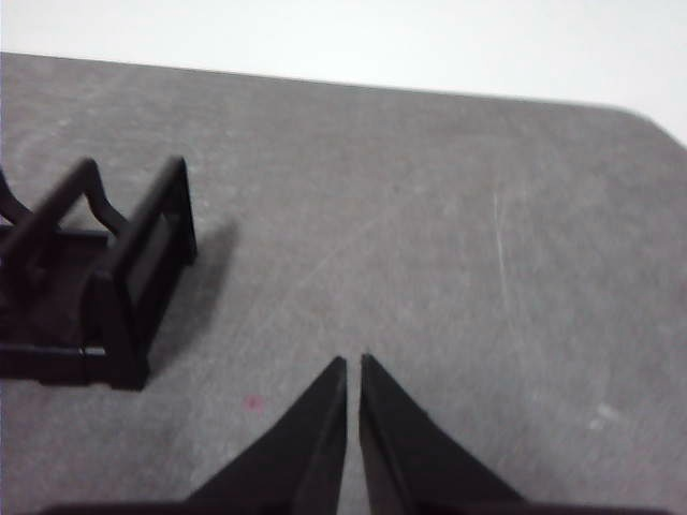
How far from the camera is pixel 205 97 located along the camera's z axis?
590 millimetres

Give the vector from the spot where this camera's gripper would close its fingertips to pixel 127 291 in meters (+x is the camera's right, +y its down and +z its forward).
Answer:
(-0.107, -0.013, 0.105)

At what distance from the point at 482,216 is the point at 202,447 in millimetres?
297

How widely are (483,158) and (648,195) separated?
0.165 metres

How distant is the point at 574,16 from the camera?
2.069ft

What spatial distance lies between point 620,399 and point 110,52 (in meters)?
0.707

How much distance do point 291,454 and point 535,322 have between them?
11.01 inches

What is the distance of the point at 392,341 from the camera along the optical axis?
0.976 ft

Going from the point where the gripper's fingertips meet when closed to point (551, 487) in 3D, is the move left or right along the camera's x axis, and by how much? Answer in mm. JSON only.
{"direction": "right", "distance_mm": 93}

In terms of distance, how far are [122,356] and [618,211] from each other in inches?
16.99

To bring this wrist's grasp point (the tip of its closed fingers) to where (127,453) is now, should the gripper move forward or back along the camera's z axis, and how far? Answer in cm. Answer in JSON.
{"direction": "forward", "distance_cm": 10.3}

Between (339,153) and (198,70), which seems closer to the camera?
(339,153)

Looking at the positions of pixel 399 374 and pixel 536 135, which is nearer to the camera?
pixel 399 374

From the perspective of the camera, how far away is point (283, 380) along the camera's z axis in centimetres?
26.7

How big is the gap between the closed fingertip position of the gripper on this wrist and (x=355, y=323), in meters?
0.184

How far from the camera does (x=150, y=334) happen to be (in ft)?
0.892

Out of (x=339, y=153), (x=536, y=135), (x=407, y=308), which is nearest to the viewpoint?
(x=407, y=308)

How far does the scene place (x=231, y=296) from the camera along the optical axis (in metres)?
0.317

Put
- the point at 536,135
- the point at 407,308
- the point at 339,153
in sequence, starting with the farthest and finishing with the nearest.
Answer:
the point at 536,135 > the point at 339,153 > the point at 407,308

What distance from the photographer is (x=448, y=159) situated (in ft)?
1.685

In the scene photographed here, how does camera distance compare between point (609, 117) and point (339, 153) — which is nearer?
point (339, 153)

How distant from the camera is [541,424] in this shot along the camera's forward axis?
25.9cm

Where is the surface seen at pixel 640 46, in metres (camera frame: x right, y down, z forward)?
(0.387, -0.282, 0.652)

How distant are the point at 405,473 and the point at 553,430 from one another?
0.218 m

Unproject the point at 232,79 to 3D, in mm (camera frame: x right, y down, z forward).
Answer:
(-160, -236, 651)

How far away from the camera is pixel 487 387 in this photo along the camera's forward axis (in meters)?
0.275

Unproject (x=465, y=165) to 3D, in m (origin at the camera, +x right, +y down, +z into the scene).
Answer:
(0.118, -0.094, 0.505)
